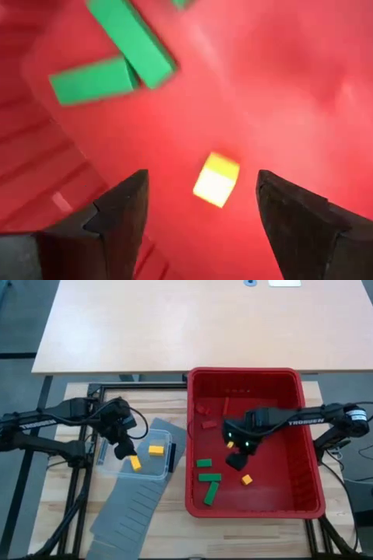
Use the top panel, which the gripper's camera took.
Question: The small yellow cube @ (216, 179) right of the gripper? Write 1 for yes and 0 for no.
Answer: 1

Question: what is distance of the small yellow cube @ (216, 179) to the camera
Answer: 22.1 centimeters

